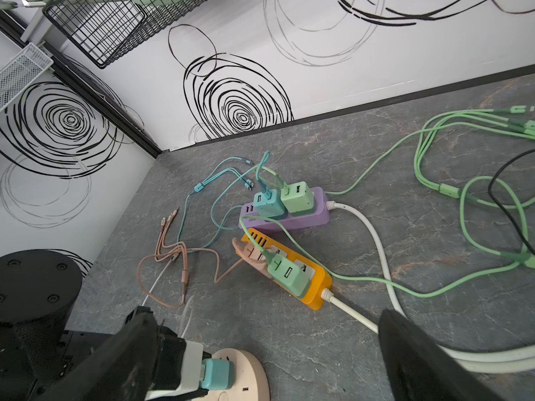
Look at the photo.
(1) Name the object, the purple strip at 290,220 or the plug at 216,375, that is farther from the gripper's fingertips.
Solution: the purple strip
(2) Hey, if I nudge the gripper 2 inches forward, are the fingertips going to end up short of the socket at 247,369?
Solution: yes
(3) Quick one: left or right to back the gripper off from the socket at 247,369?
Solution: right
